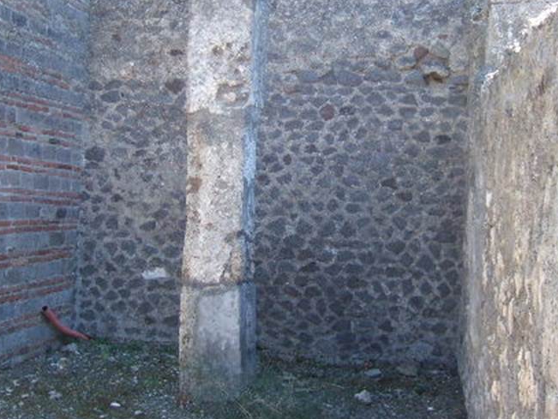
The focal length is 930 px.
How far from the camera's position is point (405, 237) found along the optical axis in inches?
301

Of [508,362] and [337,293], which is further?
[337,293]

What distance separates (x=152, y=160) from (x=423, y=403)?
10.1 feet

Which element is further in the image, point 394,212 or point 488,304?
point 394,212

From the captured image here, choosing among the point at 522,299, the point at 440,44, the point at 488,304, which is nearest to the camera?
the point at 522,299

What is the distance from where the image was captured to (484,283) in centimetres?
494

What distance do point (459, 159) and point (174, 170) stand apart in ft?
7.82

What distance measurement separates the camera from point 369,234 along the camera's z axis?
767cm

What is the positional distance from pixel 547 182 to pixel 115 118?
5.60 metres

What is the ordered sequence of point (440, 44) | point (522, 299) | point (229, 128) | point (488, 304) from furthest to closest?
point (440, 44)
point (229, 128)
point (488, 304)
point (522, 299)

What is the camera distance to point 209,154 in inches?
236

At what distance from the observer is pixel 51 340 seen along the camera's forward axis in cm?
744

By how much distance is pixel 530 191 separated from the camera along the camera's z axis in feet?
10.7

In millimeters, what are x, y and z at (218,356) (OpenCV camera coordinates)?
(-378, 910, 5842)

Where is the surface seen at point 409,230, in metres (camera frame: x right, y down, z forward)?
(1.07, 0.17, 7.62)

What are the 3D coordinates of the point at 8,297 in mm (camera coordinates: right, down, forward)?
(-1965, 639, 6834)

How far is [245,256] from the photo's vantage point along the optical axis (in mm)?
6024

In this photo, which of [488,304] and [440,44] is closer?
[488,304]

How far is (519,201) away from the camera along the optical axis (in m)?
3.54

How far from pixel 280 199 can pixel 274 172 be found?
0.23 metres

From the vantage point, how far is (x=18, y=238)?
6.98m

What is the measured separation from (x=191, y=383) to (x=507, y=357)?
8.68 ft

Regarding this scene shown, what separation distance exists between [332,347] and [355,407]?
1432mm
